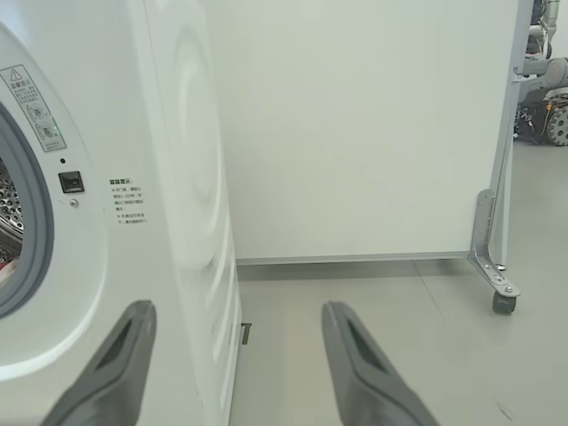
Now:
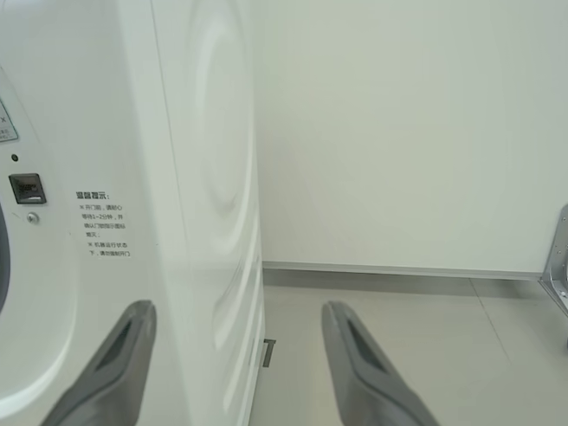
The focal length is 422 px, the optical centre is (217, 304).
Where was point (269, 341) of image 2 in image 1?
[246, 324]
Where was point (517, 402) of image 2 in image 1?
[452, 353]
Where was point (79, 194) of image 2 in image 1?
[111, 181]
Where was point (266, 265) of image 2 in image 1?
[238, 258]
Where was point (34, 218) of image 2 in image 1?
[74, 203]
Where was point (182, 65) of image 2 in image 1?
[171, 95]
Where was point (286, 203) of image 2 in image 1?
[251, 206]
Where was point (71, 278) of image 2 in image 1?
[103, 244]
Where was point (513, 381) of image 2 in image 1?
[449, 338]
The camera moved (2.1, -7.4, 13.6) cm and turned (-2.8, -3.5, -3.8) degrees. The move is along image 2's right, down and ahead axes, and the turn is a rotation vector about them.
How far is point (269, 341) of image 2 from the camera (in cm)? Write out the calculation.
Same point in image 1: (246, 324)
Lens distortion: small
Corrected for the turn = (246, 324) rotated by (2.8, 3.5, 3.8) degrees = (271, 306)
Shift in y = 306 − 341 = -35 px
Pixels from centre = 306 − 304 = 2 px
Depth = (focal length × move down − pixels from centre × move ahead) ÷ shift = (422 × (-7.4) − 2 × 13.6) ÷ (-35) = (-3122.8 − 27.2) ÷ (-35) = -3150 ÷ (-35) = 90.0 cm
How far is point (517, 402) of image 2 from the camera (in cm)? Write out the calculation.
Same point in image 1: (452, 353)
Lens distortion: too large to triangulate
Depth ≈ 71.1 cm
